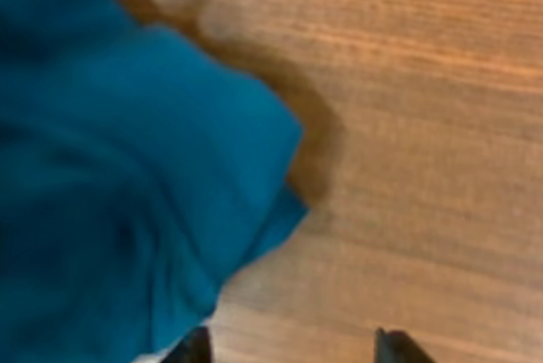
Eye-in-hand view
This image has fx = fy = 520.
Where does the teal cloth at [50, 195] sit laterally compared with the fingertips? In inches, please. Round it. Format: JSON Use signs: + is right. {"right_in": -5}
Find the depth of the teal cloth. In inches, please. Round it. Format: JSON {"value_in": 10}
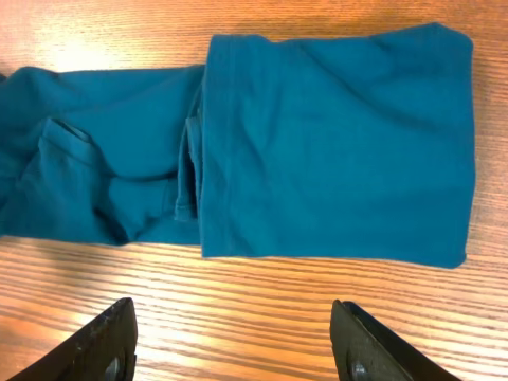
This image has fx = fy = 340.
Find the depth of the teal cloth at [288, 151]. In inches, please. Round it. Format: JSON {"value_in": 10}
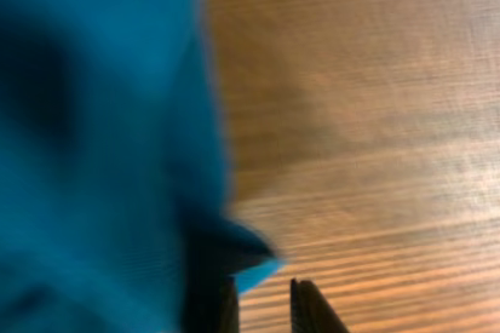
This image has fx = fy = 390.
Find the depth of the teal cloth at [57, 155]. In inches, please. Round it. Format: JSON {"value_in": 6}
